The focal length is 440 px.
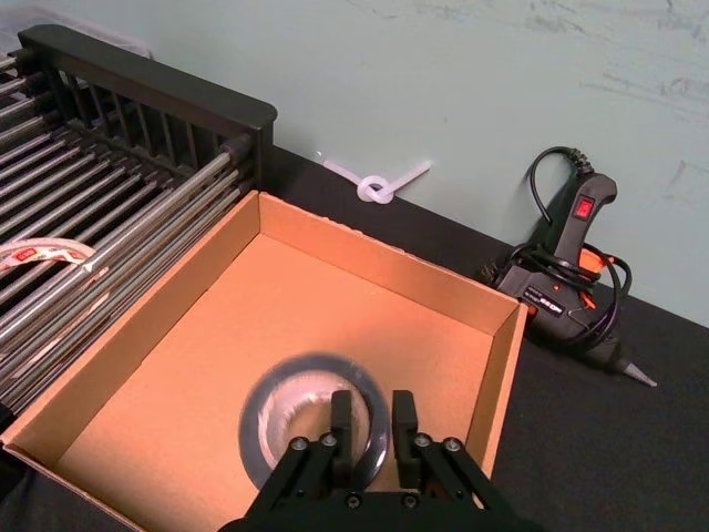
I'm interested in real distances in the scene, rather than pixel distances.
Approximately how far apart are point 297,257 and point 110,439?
0.534 ft

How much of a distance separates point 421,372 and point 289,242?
0.136 m

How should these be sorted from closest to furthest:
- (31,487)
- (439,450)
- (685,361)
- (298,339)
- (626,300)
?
(439,450), (31,487), (298,339), (685,361), (626,300)

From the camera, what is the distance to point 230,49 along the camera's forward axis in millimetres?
366

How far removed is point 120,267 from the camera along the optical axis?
222 millimetres

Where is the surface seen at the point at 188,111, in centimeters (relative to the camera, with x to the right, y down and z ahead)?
(-11.3, -10.8, 29.0)

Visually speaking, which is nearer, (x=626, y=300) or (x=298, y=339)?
(x=298, y=339)

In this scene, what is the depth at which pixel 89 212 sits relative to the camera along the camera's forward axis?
309 millimetres

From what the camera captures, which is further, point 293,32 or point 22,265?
point 293,32

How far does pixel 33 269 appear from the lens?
0.898 feet

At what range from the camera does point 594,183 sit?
0.906 ft

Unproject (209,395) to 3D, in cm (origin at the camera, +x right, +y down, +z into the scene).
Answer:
(-8.4, 7.0, 24.7)

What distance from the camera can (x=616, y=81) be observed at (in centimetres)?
25.4

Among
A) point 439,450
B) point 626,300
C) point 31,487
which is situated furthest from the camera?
point 626,300

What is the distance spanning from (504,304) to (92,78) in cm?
32.8

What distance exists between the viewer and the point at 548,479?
9.47 inches

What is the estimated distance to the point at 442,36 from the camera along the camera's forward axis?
281 millimetres

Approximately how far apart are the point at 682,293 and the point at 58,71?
50.6 cm

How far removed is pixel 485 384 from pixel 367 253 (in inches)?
4.48

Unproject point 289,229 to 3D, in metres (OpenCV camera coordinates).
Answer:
(-0.049, -0.031, 0.319)

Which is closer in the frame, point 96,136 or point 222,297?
point 222,297

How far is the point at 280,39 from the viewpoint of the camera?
0.338 metres

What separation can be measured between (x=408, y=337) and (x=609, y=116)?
0.187m
